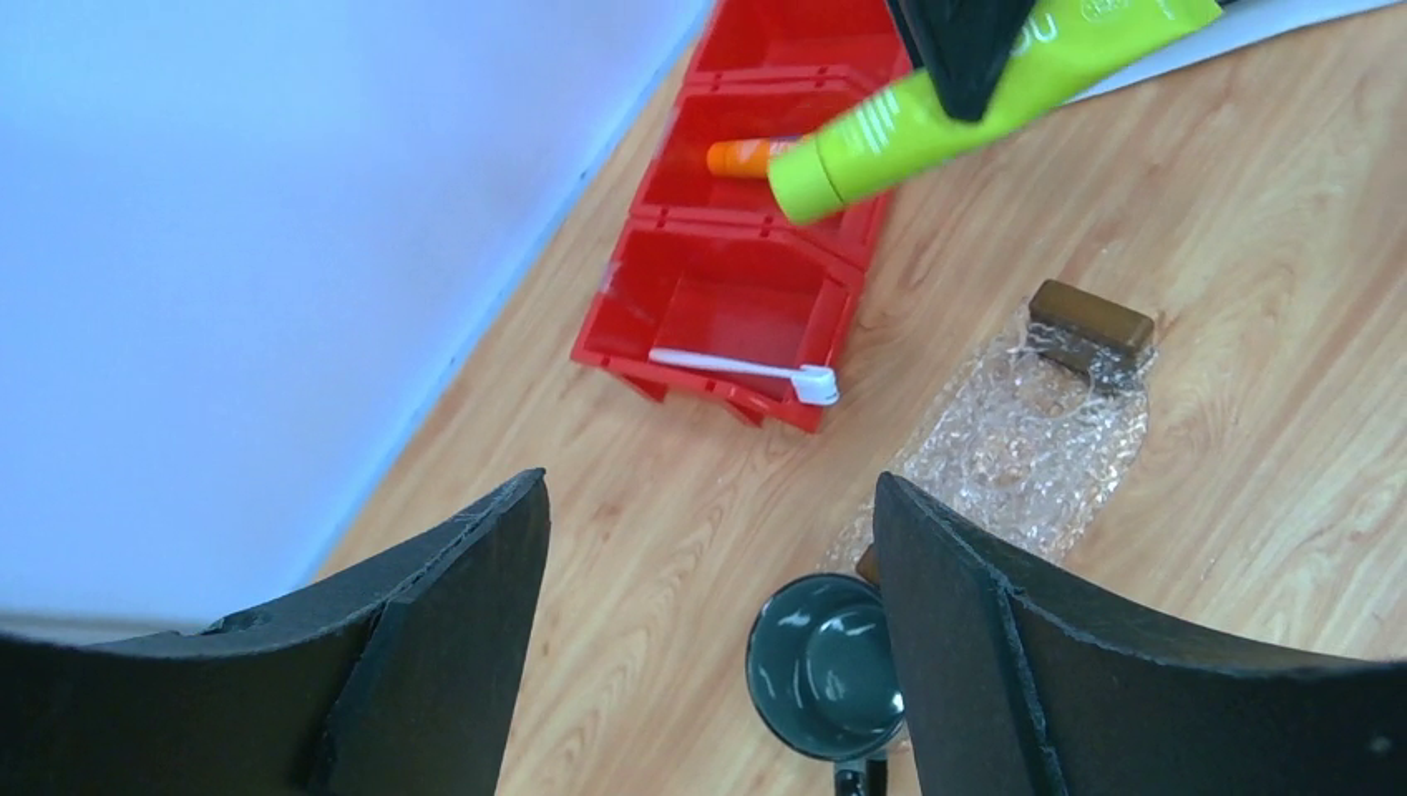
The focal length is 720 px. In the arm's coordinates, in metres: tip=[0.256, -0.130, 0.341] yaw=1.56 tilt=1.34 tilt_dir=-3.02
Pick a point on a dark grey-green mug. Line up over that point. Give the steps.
Dark grey-green mug: pixel (823, 662)
Where the gripper would land: (976, 636)
Gap right in the picture ≈ -0.089 m
Gap up in the picture ≈ -0.013 m
Picture right, in the arm's axes = (cos(yaw), sin(yaw)) = (cos(1.56), sin(1.56)) = (0.011, 1.000)
Picture up, in the arm's axes = (-sin(yaw), cos(yaw)) = (-1.000, 0.011)
Move = gap right × picture right + gap up × picture up = -0.089 × (0.011, 1.000) + (-0.013) × (-1.000, 0.011) = (0.012, -0.089) m
New position = tip + move = (0.256, -0.130) + (0.012, -0.089) = (0.268, -0.219) m
Length of the move = √(0.012² + (-0.089)²) = 0.090 m
Lined up before moving (within 0.02 m)? 0.090 ≥ 0.02, so no
